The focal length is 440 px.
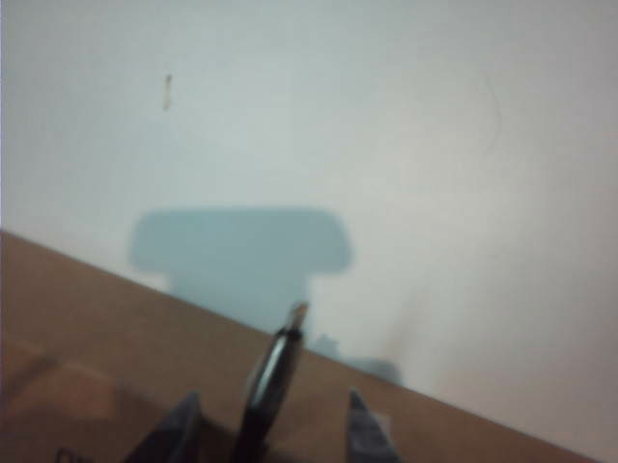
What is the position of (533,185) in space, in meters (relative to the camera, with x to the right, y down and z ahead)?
(0.078, -0.017, 0.158)

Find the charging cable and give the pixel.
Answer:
[274,370]

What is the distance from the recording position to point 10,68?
0.179 metres

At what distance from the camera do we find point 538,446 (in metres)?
0.155

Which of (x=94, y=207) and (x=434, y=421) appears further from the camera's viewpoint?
(x=94, y=207)

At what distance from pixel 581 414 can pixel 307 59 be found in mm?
164

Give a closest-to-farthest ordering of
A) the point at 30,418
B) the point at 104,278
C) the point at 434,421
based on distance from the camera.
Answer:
the point at 30,418 → the point at 434,421 → the point at 104,278

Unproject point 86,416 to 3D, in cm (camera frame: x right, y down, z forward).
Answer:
(-5.8, 4.6, 11.0)

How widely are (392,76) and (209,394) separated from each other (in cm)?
12.5

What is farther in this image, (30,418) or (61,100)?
(61,100)

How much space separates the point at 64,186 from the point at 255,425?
132 millimetres

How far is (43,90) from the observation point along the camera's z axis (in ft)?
0.584

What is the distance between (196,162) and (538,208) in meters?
0.129

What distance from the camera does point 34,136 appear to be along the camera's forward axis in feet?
0.588

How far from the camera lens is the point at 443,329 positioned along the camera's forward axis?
0.533 ft

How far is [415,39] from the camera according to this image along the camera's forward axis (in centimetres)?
16.2

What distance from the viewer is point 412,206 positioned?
0.534 ft

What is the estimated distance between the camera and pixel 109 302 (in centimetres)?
15.0
